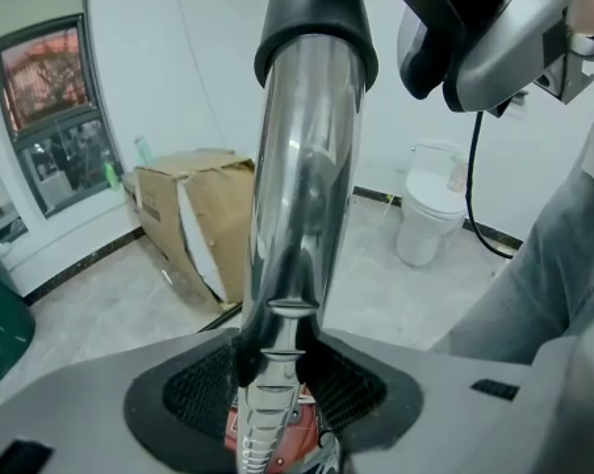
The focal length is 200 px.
<question>Distance of the spot at pixel [218, 202] relative to the spot at pixel [368, 120]?
A) 59.4 inches
B) 121.2 inches</question>
<answer>A</answer>
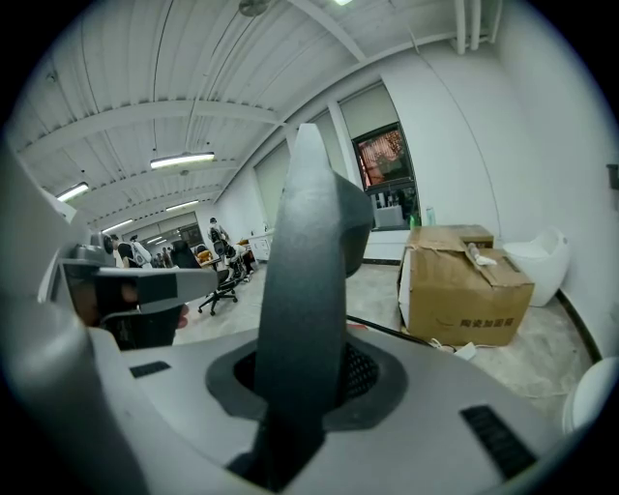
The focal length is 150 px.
<question>Distance of the spot at pixel [261, 218] relative to the spot at pixel [251, 293]?
A) 82.2 inches
B) 52.8 inches</question>
<answer>A</answer>
